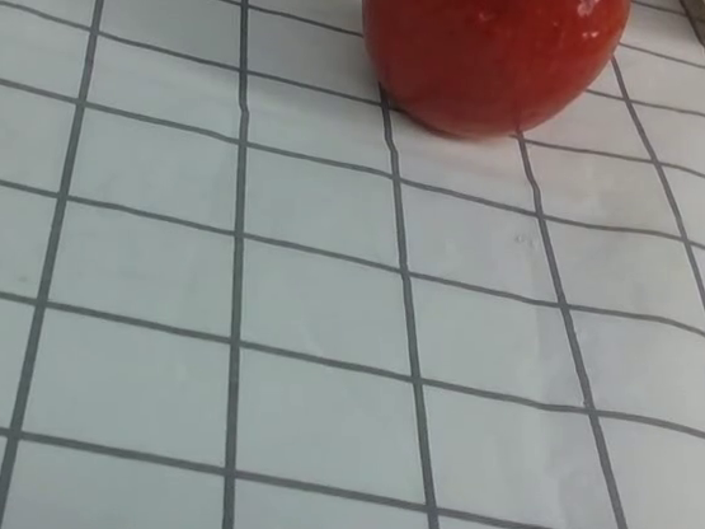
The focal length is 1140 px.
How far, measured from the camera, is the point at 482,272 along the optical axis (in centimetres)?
33.2

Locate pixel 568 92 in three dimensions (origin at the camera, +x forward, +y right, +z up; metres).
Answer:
(0.353, 0.063, 0.050)

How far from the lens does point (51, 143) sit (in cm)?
30.8

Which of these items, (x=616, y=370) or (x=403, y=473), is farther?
(x=616, y=370)

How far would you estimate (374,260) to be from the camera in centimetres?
32.1

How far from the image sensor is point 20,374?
0.246 m

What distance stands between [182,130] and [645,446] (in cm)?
15.4

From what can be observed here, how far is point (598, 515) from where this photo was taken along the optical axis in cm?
27.8

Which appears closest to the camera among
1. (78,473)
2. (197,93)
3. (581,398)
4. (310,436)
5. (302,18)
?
(78,473)

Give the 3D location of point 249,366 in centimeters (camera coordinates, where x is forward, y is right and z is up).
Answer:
(27.3, -2.5, -2.5)

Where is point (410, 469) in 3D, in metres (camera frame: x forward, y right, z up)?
(0.268, 0.014, -0.048)

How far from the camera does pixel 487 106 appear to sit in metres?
0.346

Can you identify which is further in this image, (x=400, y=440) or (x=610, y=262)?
(x=610, y=262)

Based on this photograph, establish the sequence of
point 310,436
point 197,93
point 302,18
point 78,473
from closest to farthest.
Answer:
point 78,473 < point 310,436 < point 197,93 < point 302,18

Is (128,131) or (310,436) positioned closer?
(310,436)

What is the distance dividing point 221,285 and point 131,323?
0.030 meters

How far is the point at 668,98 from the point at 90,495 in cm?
29.8

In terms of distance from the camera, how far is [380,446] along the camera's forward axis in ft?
0.883

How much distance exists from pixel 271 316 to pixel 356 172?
7.5 centimetres

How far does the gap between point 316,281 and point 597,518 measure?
0.301ft

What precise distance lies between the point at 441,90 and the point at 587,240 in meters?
0.065

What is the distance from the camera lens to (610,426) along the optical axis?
30.3cm

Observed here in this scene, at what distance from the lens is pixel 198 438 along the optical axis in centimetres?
25.1
